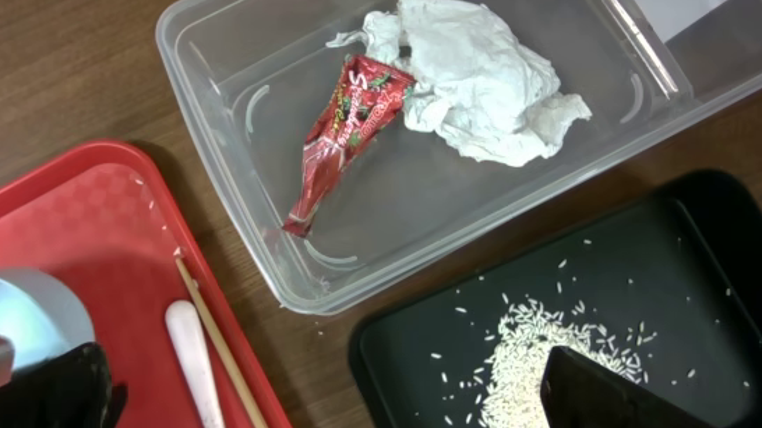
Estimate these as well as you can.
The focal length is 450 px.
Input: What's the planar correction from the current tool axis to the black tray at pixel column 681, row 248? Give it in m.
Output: 0.246 m to the right; 0.088 m down
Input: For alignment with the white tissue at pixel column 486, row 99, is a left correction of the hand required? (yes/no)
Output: no
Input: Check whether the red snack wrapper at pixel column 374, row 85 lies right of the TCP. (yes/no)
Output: yes
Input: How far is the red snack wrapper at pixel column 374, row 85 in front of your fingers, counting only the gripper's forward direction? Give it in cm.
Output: 25.0 cm
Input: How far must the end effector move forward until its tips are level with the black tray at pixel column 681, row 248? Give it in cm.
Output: 19.9 cm
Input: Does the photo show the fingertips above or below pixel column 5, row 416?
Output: above
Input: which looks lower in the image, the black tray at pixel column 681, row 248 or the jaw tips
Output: the jaw tips
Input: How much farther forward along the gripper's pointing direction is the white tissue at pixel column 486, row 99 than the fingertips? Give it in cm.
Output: 20.4 cm
